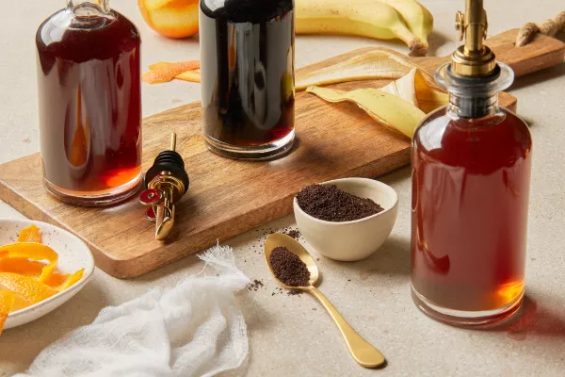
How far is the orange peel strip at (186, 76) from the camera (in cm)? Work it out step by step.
Edge pixels: (175, 76), (200, 76)
Real size parallel to the image plane ≈ 2.2 cm
Size in the image = 200 − 175 = 25 px
Focal length ≈ 1580 px
Depth = focal length × real size ÷ size in the image = 1580 × 2.2 ÷ 25 = 139.0 cm
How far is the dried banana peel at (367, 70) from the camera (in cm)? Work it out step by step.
Edge pixels: (296, 79), (432, 76)
Real size parallel to the image plane ≈ 11.4 cm
Size in the image = √((432 − 296)² + (79 − 76)²) = 136 px
Depth = focal length × real size ÷ size in the image = 1580 × 11.4 ÷ 136 = 132.4 cm
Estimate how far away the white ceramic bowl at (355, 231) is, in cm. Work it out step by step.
Edge pixels: (293, 213), (397, 213)
Real size parallel to the image plane ≈ 6.9 cm
Size in the image = 397 − 293 = 104 px
Depth = focal length × real size ÷ size in the image = 1580 × 6.9 ÷ 104 = 104.8 cm
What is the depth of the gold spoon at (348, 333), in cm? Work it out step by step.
Edge pixels: (269, 234), (366, 368)
Real size parallel to the image plane ≈ 10.6 cm
Size in the image = √((366 − 269)² + (368 − 234)²) = 165 px
Depth = focal length × real size ÷ size in the image = 1580 × 10.6 ÷ 165 = 101.5 cm
